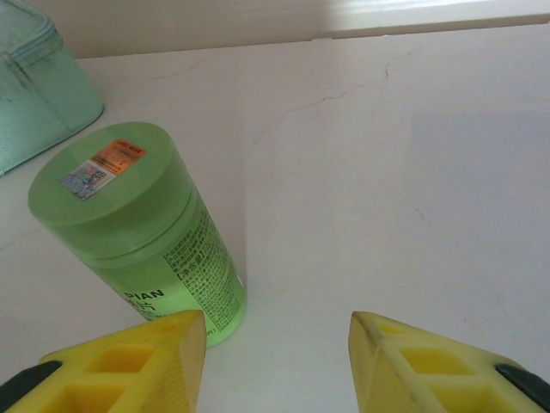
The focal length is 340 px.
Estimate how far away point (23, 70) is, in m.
0.29
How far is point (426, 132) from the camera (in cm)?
25.0
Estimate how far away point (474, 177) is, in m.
0.21
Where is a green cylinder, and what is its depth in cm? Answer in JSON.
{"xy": [137, 224], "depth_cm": 10.2}
